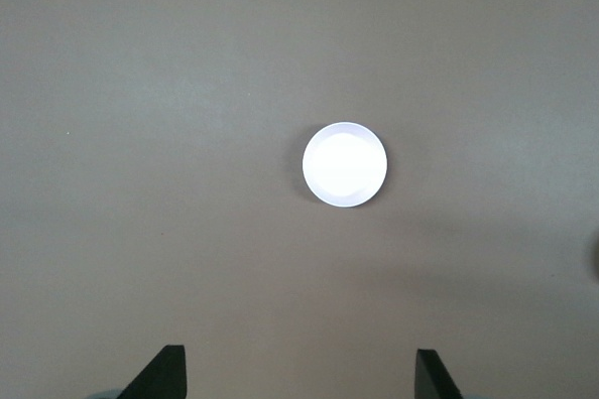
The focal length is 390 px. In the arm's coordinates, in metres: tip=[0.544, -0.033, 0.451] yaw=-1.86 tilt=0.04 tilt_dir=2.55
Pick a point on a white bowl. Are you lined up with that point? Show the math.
White bowl: pixel (344, 164)
Spot straight below the gripper: (323, 225)
Gap right in the picture ≈ 0.033 m
Gap up in the picture ≈ 0.094 m
Picture right, in the arm's axes = (cos(yaw), sin(yaw)) = (cos(-1.86), sin(-1.86)) = (-0.285, -0.958)
Picture up, in the arm's axes = (-sin(yaw), cos(yaw)) = (0.958, -0.285)
Move = gap right * picture right + gap up * picture up = 0.033 * (-0.285, -0.958) + 0.094 * (0.958, -0.285) = (0.081, -0.058) m
Target = tip + move = (0.544, -0.033) + (0.081, -0.058) = (0.625, -0.091) m
Distance to move = sqrt(0.081^2 + (-0.058)^2) = 0.100 m
Lined up (within 0.02 m)? 0.100 >= 0.02, so no
